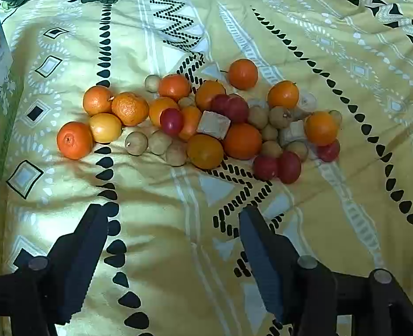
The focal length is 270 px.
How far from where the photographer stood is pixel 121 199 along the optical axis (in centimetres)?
23.6

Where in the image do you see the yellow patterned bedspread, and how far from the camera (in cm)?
(332, 32), 46.6 cm

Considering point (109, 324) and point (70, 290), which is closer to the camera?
point (70, 290)

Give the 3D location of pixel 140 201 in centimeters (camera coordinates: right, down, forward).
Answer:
(-5.9, 3.1, 24.0)

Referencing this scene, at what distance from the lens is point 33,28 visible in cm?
38.3

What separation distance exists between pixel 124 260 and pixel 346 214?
216mm

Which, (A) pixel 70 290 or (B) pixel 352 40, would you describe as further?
(B) pixel 352 40

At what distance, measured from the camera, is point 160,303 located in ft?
0.629

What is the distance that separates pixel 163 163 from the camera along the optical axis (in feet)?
0.914

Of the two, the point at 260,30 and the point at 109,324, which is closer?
the point at 109,324

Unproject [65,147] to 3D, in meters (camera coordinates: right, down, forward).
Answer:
(-0.143, -0.018, 0.248)

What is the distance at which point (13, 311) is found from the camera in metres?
0.050

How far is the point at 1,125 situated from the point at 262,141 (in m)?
0.302

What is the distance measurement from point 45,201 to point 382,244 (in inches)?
13.32

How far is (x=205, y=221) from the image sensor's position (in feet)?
0.785

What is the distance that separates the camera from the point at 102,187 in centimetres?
24.3

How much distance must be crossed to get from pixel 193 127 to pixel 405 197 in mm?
273

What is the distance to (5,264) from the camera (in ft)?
0.603
